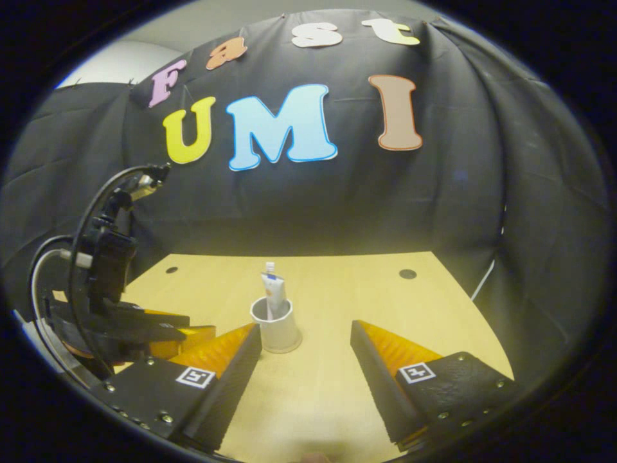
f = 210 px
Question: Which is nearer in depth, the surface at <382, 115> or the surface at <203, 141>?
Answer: The surface at <382, 115>.

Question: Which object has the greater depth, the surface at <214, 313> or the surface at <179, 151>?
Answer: The surface at <179, 151>.

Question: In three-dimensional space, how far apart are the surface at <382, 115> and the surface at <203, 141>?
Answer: Roughly 63.4 centimetres.

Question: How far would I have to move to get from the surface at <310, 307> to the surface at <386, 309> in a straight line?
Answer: Roughly 18.3 centimetres.

